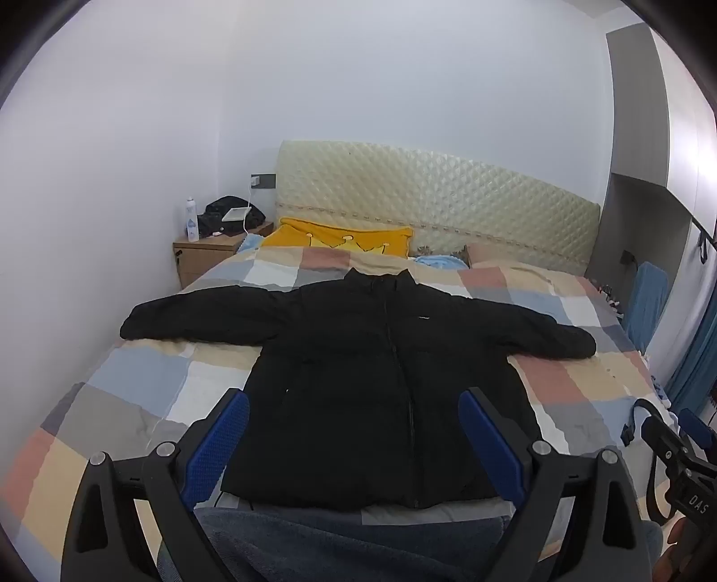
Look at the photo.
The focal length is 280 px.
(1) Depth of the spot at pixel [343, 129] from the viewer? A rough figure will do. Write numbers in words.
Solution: forty-six inches
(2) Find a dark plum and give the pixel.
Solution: not in frame
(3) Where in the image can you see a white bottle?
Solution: [192, 222]
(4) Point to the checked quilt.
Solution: [148, 372]
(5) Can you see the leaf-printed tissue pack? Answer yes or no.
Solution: no
